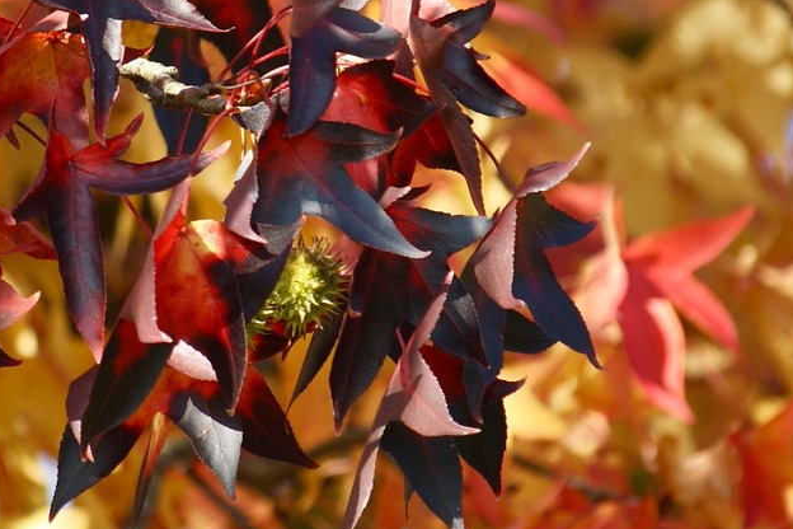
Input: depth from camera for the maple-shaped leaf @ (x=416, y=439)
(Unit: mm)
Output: 732
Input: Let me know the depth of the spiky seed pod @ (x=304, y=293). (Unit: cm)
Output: 74.4
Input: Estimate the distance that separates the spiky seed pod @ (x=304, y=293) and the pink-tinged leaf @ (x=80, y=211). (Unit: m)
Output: 0.070
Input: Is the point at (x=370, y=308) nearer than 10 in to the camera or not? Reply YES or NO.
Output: NO
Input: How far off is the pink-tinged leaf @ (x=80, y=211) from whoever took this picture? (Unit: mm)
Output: 721
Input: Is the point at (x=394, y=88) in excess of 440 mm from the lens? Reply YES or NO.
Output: YES
